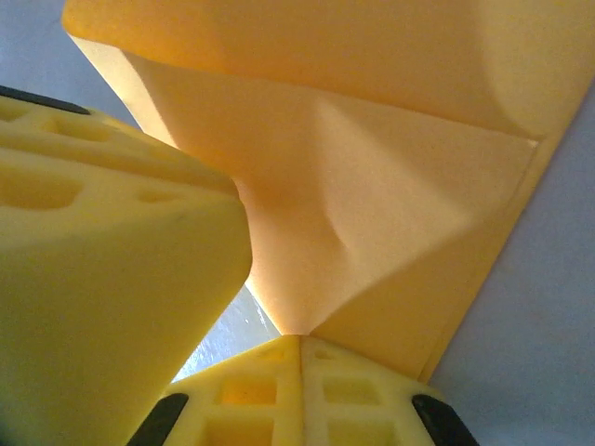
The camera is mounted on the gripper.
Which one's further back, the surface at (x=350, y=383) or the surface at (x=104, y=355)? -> the surface at (x=350, y=383)
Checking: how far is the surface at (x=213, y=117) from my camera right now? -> 74 millimeters
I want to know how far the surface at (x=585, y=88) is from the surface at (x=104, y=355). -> 68 millimeters
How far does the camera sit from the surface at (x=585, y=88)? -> 46 millimeters
